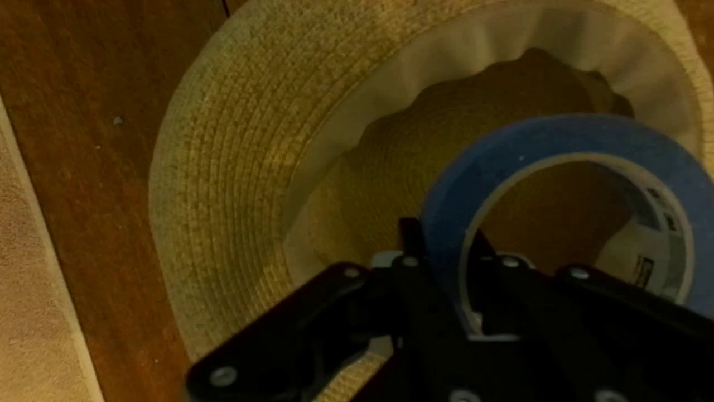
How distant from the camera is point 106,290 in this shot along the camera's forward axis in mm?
319

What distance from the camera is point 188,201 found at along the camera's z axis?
181 mm

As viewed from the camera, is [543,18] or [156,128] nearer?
[543,18]

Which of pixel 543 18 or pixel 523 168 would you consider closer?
pixel 523 168

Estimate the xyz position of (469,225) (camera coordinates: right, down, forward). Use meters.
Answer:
(0.039, 0.008, 0.144)

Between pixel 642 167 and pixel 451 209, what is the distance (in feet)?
0.223

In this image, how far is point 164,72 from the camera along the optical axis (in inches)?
10.90

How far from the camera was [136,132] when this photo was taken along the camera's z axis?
0.287 metres

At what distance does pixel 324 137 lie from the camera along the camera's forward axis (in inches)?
7.69

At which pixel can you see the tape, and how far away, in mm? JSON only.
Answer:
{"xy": [569, 133], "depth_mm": 141}

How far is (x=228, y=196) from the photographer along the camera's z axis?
18.5 centimetres

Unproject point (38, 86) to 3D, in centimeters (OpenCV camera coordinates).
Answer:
(-21.7, -7.8, 27.7)

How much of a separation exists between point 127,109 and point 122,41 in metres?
0.044

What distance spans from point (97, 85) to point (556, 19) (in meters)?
0.282

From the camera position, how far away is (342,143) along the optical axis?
205 millimetres

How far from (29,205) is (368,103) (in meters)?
0.267

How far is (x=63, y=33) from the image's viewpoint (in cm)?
26.9

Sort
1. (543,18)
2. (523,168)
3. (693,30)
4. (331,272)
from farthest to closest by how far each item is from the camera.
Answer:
(693,30) → (543,18) → (523,168) → (331,272)
